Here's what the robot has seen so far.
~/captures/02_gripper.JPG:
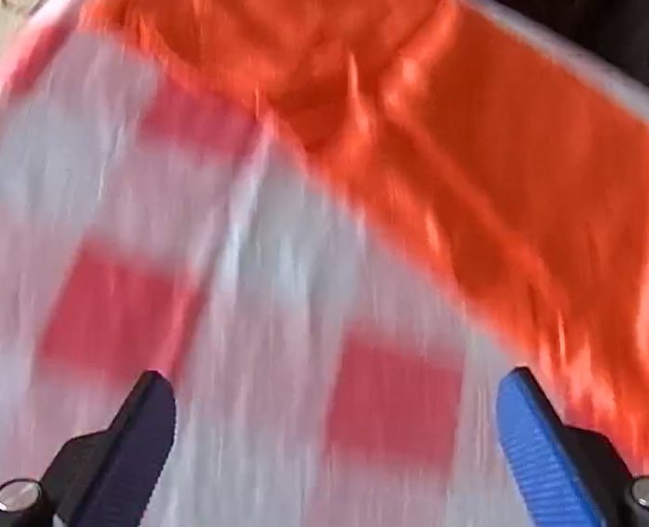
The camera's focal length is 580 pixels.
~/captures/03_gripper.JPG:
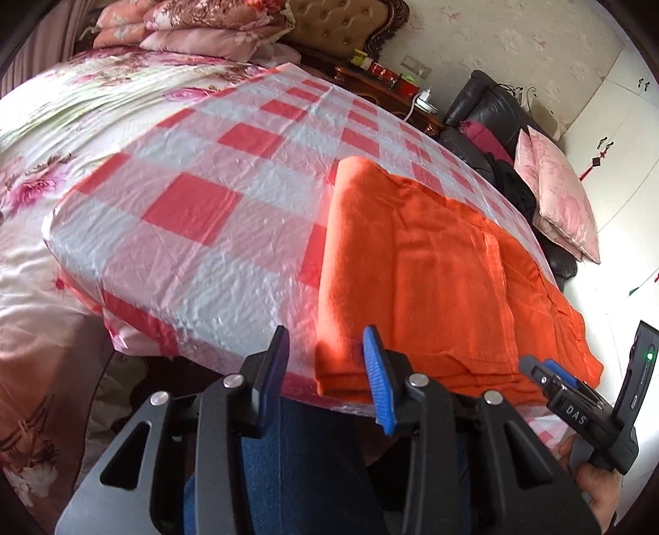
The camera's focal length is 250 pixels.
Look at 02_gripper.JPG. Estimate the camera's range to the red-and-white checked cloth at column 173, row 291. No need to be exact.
About 0.23 m

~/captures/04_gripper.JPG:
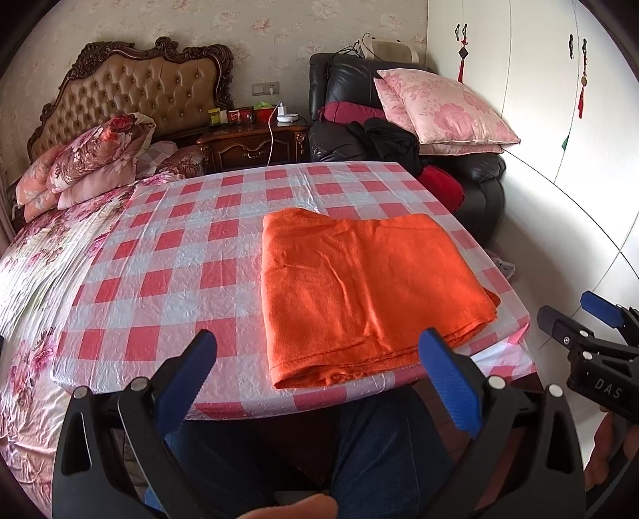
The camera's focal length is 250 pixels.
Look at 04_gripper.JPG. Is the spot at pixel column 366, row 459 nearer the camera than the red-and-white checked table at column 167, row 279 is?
Yes

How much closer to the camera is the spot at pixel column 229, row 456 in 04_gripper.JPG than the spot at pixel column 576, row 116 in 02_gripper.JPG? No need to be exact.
0.11 m

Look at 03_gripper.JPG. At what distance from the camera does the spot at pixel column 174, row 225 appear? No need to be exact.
About 0.14 m

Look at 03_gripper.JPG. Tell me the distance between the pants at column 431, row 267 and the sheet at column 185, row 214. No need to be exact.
About 0.19 m

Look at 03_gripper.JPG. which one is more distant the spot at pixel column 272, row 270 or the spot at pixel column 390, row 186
The spot at pixel column 390, row 186

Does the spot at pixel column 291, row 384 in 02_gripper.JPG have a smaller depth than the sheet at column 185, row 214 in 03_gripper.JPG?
No

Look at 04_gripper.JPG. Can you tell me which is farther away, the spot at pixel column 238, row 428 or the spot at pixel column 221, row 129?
The spot at pixel column 221, row 129

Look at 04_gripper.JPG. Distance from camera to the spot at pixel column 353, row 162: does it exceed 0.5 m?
Yes

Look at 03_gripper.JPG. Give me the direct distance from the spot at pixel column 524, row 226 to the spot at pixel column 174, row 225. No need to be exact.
About 0.76 m

